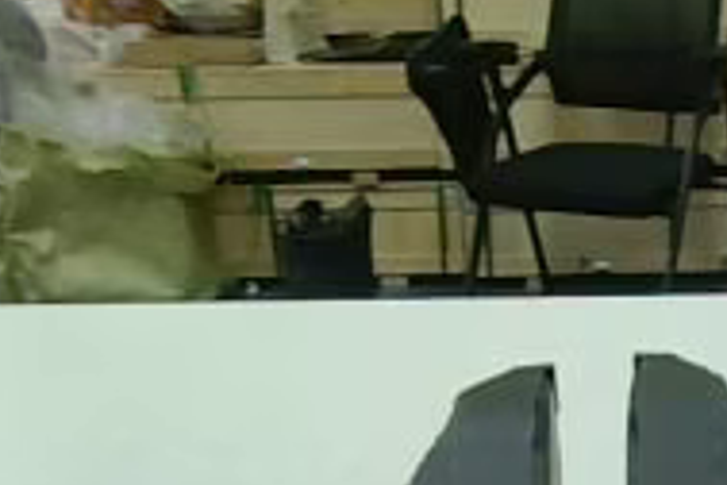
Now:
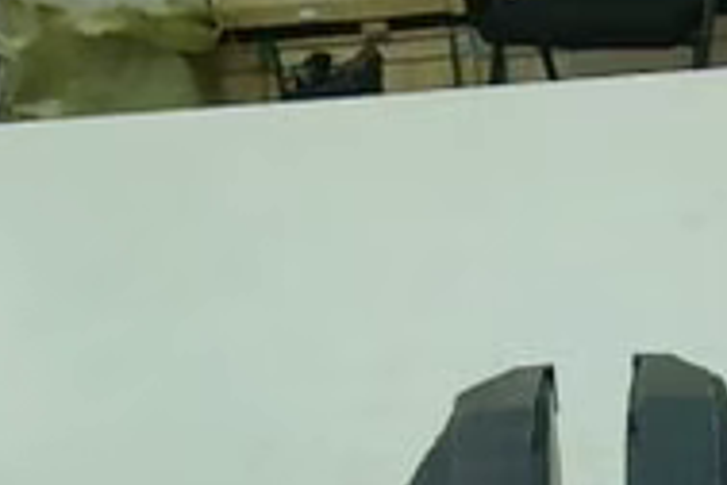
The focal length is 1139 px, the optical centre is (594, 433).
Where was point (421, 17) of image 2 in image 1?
[411, 170]
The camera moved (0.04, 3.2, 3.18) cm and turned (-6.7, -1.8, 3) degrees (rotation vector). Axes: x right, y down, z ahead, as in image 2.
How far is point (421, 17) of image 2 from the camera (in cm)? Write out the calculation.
In image 1: (411, 170)
Lens distortion: small
Corrected for the turn = (411, 170) rotated by (6.7, 1.8, -3) degrees = (424, 36)
Shift in y = 36 - 17 = 19 px
Pixels from centre = 36 - 433 = -397 px
Depth = (focal length * move down - pixels from centre * move ahead) / shift = (1139 * 3.2 - (-397) * 3.18) / 19 = (3644.8 - (-1262.46)) / 19 = 4907.26 / 19 = 258.3 cm
